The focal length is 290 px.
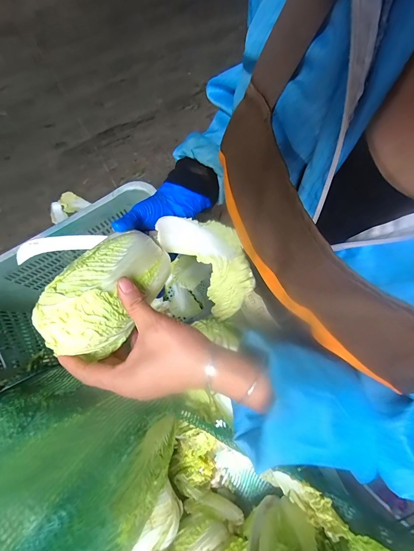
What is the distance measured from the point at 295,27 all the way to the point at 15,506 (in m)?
0.48

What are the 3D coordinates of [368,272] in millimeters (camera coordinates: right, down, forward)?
(100, -2, 179)

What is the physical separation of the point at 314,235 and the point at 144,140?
64.04 inches

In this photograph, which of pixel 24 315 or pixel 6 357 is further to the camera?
pixel 24 315

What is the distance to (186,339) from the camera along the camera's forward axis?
238 mm

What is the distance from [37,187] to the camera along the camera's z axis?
62.70 inches

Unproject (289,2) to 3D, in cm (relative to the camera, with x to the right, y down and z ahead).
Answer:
(5.3, -17.5, 18.4)

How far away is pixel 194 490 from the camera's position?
0.46 m

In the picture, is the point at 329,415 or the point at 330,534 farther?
the point at 330,534

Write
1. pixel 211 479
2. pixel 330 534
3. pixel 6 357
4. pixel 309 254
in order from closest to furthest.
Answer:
pixel 309 254, pixel 330 534, pixel 211 479, pixel 6 357

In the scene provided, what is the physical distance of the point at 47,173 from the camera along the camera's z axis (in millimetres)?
1597

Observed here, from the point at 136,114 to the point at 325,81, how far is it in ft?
5.68

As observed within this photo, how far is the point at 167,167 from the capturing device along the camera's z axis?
1458 mm

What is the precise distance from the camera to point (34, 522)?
28.4 cm

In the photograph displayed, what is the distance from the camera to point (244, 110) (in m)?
0.23

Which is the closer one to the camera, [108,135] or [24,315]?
[24,315]

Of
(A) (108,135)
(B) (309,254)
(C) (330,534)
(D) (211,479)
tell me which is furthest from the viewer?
(A) (108,135)

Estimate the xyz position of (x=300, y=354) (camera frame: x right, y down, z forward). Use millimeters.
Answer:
(78, 67, 243)

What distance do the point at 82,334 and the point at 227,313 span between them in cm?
15.7

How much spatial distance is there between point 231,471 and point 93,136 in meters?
1.83

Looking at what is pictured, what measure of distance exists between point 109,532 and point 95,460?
0.07 metres

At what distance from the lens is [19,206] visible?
5.311 feet

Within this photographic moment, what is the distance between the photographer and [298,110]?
0.20 m
